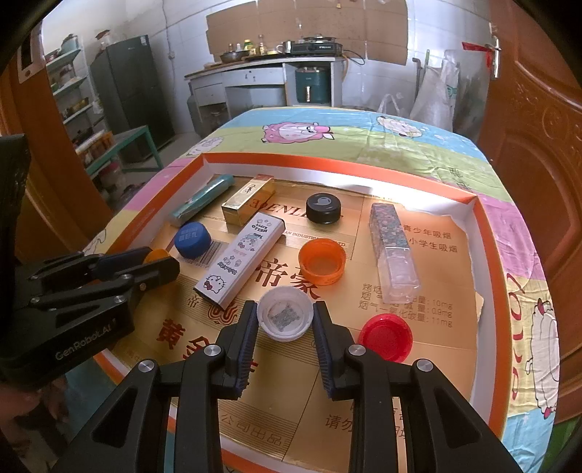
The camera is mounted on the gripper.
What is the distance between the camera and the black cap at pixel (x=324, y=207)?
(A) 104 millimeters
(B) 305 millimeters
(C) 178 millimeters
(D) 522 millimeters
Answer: C
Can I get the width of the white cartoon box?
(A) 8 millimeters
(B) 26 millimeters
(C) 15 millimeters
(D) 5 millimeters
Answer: B
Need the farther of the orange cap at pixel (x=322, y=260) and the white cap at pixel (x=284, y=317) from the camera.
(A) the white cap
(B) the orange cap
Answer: B
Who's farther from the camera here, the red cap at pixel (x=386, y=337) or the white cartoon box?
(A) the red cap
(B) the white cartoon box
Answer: B
